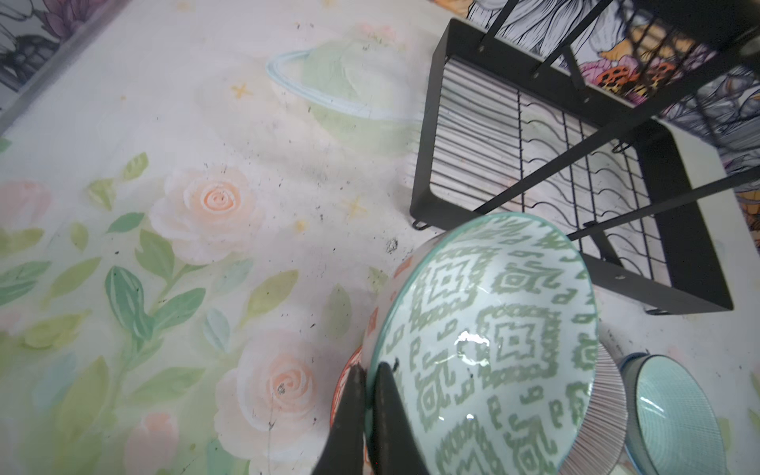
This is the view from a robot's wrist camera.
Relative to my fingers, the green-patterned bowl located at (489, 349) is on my right.
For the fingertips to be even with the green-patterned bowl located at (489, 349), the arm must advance 3.9 cm.
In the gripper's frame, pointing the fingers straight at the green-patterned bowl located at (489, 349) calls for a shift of 6.5 cm right and 3.1 cm down.
